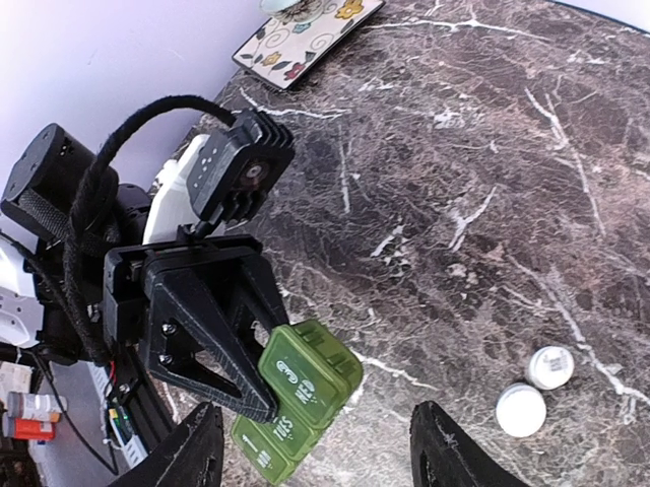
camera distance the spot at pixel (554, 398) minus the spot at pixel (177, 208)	0.03 meters
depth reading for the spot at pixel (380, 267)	0.31 meters
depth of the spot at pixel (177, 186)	0.16 meters
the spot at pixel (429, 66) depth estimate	0.36 meters
